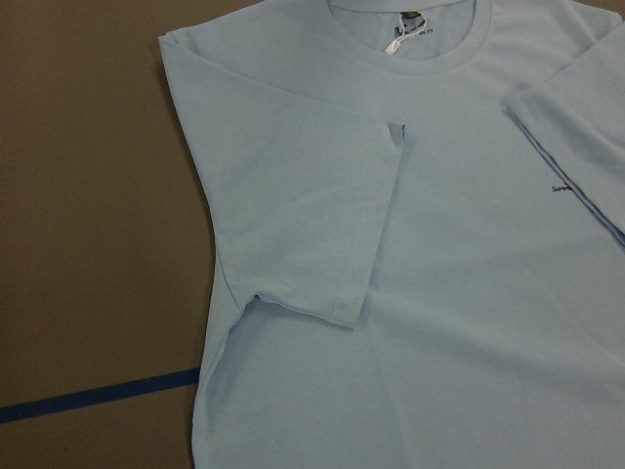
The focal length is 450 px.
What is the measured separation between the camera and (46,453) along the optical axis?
0.28 meters

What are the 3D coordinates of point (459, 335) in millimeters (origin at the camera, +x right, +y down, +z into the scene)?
(112, 75, 346)

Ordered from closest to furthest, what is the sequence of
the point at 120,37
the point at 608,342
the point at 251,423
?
the point at 251,423 < the point at 608,342 < the point at 120,37

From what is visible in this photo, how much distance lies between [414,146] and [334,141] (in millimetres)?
71

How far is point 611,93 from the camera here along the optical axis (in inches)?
17.81

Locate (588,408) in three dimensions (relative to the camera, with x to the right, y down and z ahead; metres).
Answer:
(0.209, 0.130, 0.343)

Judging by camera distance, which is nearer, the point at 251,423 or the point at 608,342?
the point at 251,423

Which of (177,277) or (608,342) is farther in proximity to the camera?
(608,342)

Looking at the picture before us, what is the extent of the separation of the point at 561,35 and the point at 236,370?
1.503 feet

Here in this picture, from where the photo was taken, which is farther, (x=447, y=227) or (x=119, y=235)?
(x=447, y=227)

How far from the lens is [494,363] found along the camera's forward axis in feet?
1.13

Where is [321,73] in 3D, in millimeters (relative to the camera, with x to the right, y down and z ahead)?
(8, -147, 410)

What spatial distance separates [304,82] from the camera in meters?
0.40

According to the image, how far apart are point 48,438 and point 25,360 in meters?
0.05

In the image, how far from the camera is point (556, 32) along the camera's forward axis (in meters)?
0.47

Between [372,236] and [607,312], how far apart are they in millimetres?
203

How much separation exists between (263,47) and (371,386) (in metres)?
0.30

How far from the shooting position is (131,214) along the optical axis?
343 millimetres

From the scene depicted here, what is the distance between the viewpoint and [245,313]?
0.33 metres

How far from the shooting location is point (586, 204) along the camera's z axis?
1.318 feet

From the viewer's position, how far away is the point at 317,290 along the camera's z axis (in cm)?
34.3

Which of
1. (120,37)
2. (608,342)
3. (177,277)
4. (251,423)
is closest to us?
(251,423)

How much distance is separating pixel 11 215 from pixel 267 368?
0.22 meters
